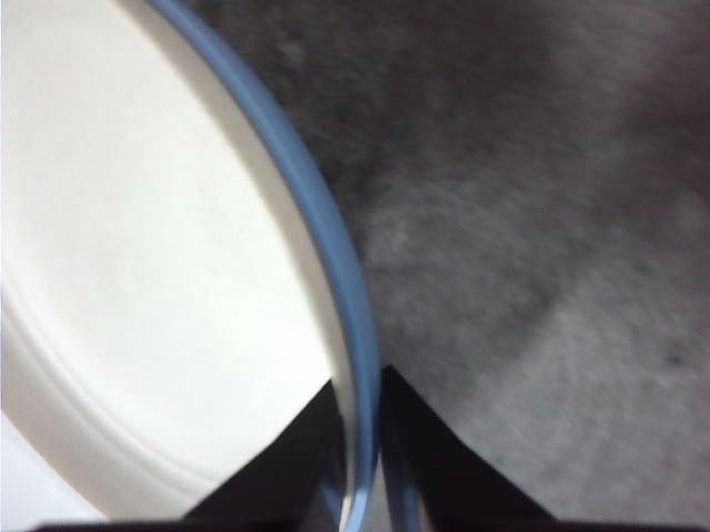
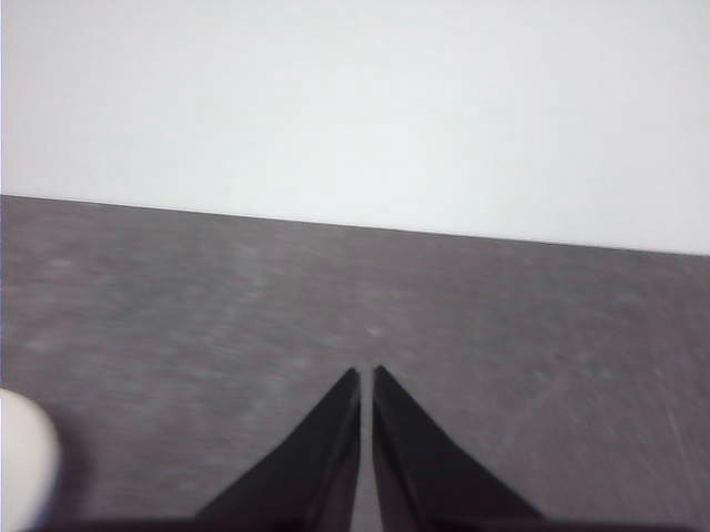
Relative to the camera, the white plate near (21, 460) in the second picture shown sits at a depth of 13.3 inches.
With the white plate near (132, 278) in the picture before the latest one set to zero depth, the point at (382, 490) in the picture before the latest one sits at 1.2 inches.
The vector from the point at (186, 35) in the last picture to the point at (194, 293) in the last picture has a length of 13.7 inches.
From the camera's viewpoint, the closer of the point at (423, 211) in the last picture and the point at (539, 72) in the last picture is the point at (539, 72) in the last picture.
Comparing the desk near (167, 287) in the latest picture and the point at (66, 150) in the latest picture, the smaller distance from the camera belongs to the desk near (167, 287) in the latest picture.
